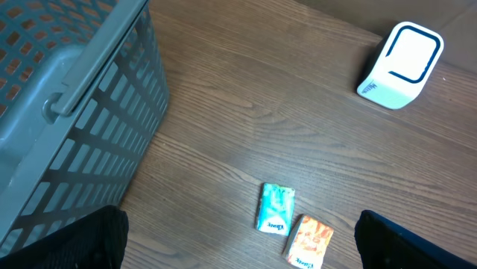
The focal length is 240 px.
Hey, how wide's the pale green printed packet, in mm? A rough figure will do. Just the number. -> 53
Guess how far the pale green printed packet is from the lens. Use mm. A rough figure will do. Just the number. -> 387
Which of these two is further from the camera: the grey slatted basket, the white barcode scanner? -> white barcode scanner
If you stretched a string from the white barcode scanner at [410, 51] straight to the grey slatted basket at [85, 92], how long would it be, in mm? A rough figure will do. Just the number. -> 479
